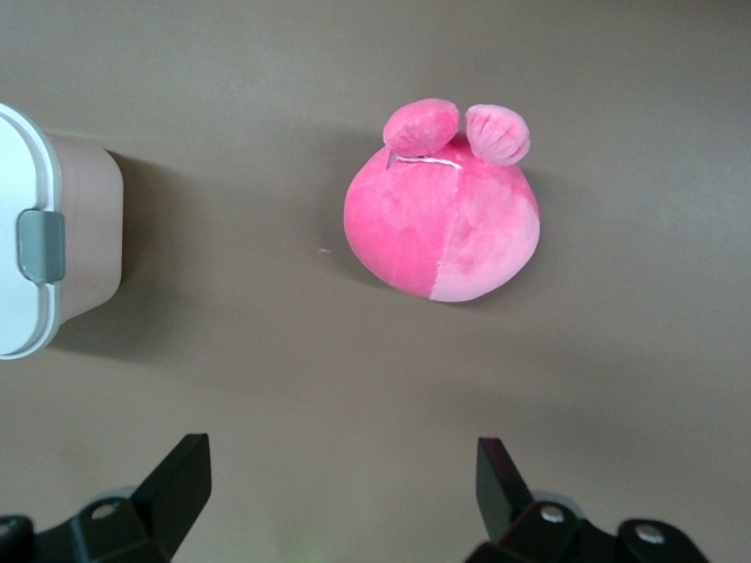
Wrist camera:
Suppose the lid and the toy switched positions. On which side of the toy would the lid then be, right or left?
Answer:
right
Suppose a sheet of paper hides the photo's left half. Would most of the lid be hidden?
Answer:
yes
